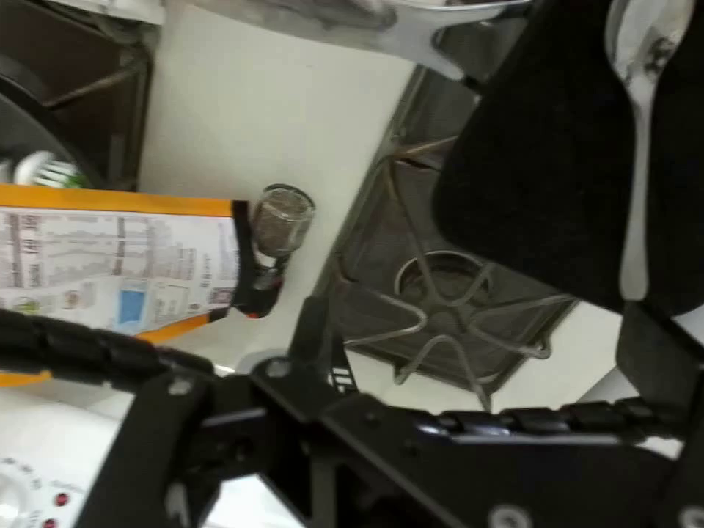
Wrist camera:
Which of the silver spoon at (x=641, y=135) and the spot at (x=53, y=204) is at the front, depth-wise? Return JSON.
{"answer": "silver spoon at (x=641, y=135)"}

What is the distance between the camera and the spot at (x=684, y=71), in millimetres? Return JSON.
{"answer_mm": 240}

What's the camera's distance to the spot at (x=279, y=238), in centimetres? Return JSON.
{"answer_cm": 42.0}

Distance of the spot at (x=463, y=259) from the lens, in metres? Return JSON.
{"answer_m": 0.440}

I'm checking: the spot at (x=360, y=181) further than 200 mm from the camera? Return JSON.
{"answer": true}

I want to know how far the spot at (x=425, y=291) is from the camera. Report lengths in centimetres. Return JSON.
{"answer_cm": 47.0}

